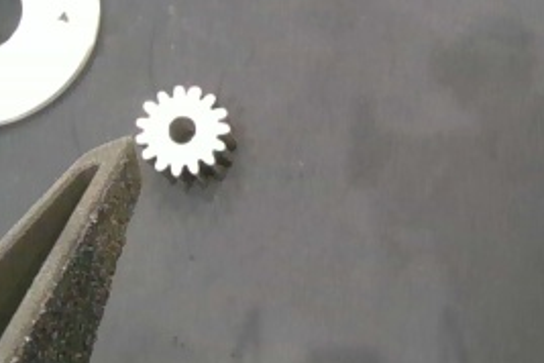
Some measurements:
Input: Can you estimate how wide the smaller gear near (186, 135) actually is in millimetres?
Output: 49
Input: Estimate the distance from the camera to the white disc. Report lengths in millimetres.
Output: 382
